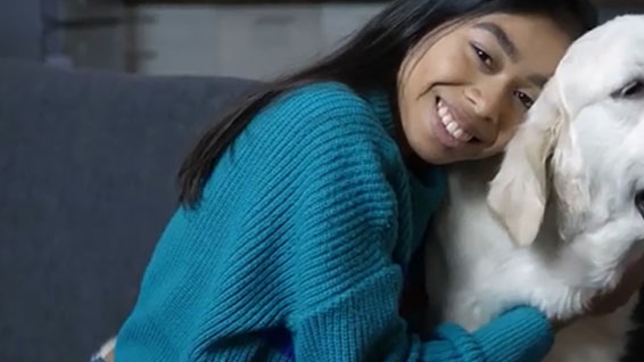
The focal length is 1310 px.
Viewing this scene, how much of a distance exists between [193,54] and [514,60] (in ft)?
9.76

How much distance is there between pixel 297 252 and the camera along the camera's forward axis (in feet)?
4.35

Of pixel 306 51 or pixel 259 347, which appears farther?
pixel 306 51

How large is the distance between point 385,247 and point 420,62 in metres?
0.24

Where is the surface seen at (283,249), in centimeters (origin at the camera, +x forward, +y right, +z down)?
(134, -4, 7)

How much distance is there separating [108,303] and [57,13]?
2245 mm

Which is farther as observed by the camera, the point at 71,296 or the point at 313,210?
the point at 71,296

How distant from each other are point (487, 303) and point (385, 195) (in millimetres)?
241

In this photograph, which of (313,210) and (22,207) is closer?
(313,210)

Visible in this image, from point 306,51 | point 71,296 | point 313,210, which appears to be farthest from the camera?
point 306,51

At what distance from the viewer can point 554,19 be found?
148cm

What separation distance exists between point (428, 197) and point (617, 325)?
10.9 inches

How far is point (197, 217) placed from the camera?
4.71 ft

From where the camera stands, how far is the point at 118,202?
1.82 meters

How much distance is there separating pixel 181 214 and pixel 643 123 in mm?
520

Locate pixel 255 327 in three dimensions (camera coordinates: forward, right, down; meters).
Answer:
(1.34, -0.07, 0.15)

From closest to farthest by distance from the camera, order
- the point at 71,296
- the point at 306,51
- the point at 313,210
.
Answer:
the point at 313,210 → the point at 71,296 → the point at 306,51

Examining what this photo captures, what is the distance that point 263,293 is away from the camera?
133cm

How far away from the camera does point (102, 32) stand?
419cm

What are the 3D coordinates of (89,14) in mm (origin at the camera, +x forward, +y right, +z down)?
(4060, -716, -514)

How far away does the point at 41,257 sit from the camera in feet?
6.02

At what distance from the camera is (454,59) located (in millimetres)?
1419

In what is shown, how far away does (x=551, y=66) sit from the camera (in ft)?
4.80
